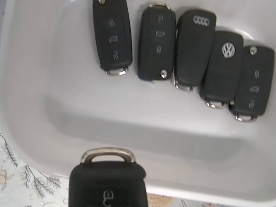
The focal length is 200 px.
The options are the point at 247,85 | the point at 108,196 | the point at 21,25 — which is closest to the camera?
the point at 108,196

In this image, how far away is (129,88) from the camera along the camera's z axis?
0.678 ft

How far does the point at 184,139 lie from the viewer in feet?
0.717

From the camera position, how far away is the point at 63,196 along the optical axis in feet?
0.638

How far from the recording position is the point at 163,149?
0.701 ft

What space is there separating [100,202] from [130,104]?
139 millimetres

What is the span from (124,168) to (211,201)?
0.351ft

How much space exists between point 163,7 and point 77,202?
0.182 meters

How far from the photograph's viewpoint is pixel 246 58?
8.50 inches

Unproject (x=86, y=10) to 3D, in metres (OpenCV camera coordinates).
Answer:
(-0.052, -0.085, 0.200)

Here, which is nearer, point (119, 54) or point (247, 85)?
point (119, 54)

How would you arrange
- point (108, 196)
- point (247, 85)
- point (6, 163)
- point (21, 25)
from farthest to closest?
1. point (247, 85)
2. point (6, 163)
3. point (21, 25)
4. point (108, 196)

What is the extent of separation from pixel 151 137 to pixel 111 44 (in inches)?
3.73

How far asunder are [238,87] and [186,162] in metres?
0.084

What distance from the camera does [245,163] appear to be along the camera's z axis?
0.218 metres

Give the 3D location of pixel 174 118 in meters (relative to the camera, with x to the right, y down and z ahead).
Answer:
(0.036, 0.016, 0.217)

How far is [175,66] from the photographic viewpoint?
20.2 centimetres

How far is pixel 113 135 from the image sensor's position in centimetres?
20.3

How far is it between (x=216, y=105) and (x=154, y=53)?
7.9cm

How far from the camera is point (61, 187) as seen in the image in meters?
0.194

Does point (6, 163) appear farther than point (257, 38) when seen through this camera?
No

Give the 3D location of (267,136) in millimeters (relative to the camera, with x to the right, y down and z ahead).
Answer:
(124, 32, 220)

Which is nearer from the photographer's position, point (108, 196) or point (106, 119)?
point (108, 196)
